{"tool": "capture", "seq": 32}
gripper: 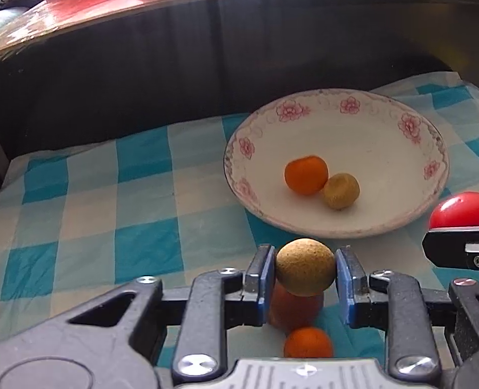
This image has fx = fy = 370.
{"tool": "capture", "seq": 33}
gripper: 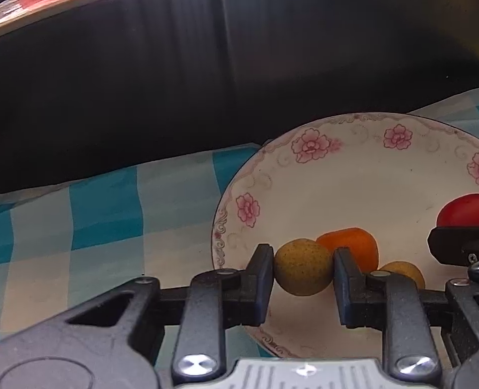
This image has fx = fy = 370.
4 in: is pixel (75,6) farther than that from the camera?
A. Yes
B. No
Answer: A
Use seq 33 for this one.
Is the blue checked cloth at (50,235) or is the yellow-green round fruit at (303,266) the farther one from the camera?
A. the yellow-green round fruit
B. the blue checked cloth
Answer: B
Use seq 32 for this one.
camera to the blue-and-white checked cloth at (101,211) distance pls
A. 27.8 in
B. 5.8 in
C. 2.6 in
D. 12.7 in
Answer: D
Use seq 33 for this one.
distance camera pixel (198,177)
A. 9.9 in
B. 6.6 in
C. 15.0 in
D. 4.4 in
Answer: A
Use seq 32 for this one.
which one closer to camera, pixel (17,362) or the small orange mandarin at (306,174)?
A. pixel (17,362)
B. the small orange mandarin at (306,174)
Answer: A
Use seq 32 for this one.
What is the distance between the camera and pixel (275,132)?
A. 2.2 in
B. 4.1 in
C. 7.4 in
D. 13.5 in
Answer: D
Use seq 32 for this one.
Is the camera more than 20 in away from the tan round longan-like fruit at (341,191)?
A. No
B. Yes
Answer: A
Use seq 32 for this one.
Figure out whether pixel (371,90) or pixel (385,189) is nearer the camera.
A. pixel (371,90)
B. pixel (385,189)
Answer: B
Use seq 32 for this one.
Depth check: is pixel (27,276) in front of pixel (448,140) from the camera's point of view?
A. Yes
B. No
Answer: A
